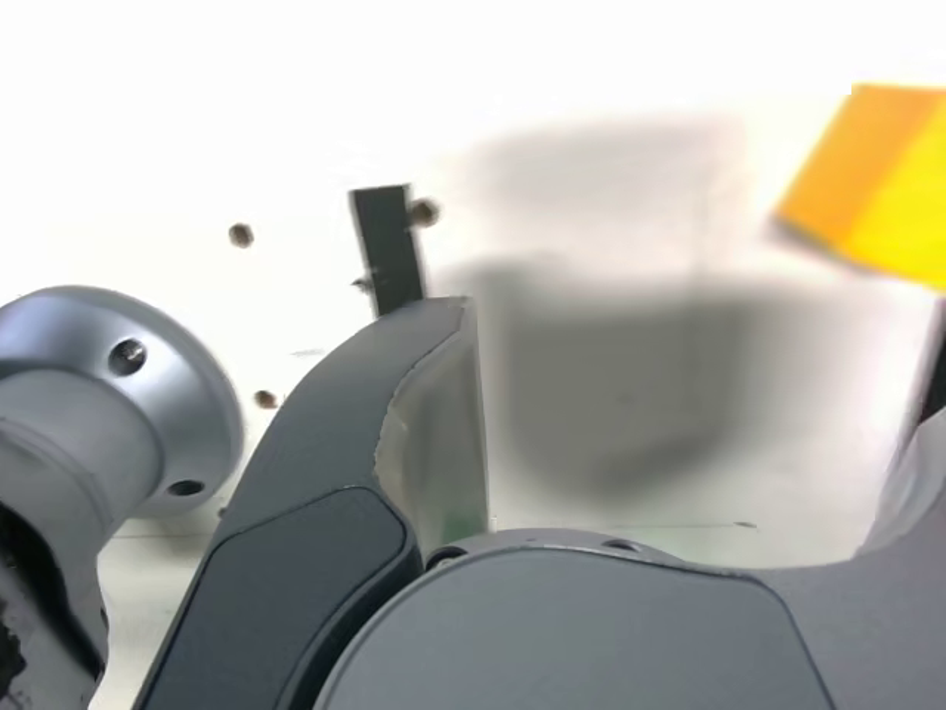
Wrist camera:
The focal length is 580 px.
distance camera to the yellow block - 13.8 centimetres.
